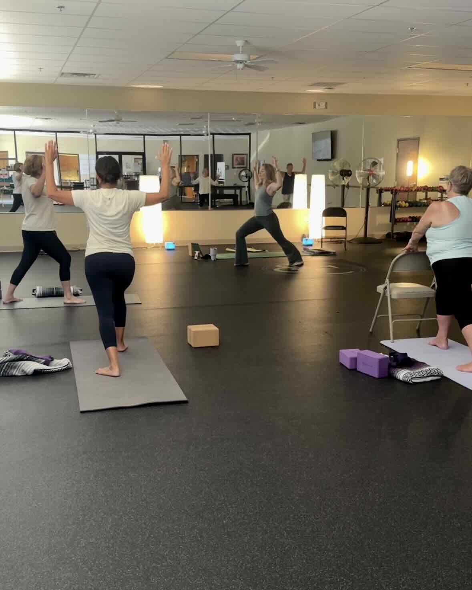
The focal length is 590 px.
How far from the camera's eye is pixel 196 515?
2.40 m

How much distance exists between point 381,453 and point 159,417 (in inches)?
49.4

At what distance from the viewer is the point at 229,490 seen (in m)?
2.60

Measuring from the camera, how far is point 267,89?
10664mm

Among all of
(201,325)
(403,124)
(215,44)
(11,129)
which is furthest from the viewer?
(403,124)

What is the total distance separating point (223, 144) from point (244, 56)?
4287mm

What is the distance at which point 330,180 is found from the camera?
12.1 meters

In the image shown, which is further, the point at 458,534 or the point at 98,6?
the point at 98,6

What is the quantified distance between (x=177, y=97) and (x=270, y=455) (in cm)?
903

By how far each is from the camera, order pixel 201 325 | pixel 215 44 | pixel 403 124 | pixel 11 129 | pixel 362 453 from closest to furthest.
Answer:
pixel 362 453 → pixel 201 325 → pixel 215 44 → pixel 11 129 → pixel 403 124

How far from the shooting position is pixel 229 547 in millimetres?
2186

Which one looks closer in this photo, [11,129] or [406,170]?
[11,129]

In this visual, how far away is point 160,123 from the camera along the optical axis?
11047 mm

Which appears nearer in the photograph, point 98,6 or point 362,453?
point 362,453

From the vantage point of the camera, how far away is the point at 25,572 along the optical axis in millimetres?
2043

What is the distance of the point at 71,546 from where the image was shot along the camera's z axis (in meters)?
2.19

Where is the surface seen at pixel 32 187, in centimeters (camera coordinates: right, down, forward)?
(-194, -103, 559)

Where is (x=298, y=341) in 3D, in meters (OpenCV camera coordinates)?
(0.53, 0.39, 4.91)

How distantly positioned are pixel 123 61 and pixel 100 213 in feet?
15.6

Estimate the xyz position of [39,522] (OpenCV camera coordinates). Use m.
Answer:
(-0.78, 0.91, 2.34)

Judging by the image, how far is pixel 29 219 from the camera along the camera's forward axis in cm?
580

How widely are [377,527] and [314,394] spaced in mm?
1452

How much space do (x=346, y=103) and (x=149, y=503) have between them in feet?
34.7
